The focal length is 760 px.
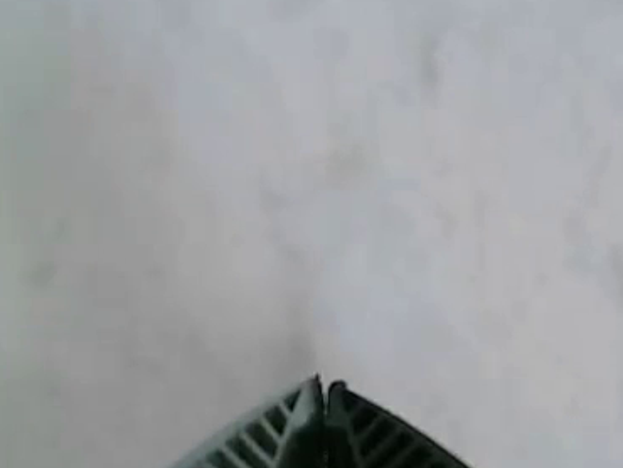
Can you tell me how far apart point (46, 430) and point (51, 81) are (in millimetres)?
78

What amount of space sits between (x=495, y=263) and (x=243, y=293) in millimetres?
52

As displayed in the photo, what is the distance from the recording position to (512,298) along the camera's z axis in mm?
139

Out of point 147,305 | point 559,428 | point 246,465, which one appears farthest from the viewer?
point 147,305

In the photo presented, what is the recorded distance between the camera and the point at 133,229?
0.17m

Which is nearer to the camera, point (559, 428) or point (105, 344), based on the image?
point (559, 428)

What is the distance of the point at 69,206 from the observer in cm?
17.4

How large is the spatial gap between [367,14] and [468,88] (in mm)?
27

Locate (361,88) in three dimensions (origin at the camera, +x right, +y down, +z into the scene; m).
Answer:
(0.010, -0.030, 0.157)

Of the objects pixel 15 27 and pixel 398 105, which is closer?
pixel 398 105

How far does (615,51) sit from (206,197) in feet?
0.28

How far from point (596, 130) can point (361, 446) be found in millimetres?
75

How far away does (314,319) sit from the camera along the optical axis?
15.1 cm

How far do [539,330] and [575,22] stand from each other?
5.9 cm

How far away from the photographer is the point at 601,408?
13.1 cm

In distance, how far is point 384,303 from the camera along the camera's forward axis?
0.481ft

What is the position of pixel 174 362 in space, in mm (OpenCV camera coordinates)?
(-28, 27, 159)

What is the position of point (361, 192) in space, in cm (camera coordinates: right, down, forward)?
(1.0, -0.8, 15.2)

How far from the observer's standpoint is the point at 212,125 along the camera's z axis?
0.17 m

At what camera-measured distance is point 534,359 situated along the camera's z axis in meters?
0.14

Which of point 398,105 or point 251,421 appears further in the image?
point 398,105

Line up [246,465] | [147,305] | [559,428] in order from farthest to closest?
[147,305], [559,428], [246,465]

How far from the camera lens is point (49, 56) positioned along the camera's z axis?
183 mm
